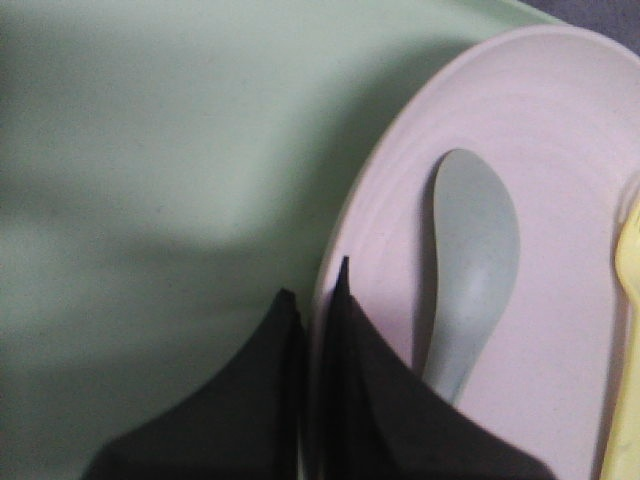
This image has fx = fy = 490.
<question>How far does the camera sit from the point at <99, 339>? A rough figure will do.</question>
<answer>Around 117 millimeters.</answer>
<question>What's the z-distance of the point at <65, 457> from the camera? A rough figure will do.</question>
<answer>Looks like 111 millimeters.</answer>
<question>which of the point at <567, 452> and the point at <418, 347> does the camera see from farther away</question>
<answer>The point at <567, 452> is deeper.</answer>
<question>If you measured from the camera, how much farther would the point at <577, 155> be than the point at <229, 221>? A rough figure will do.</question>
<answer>Something like 66 millimeters.</answer>
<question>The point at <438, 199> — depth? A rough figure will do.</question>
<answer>About 163 millimeters from the camera.</answer>
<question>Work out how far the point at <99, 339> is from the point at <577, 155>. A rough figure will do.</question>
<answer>190 millimeters or so.</answer>
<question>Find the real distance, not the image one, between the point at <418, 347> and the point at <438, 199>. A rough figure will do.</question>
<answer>approx 50 millimeters</answer>
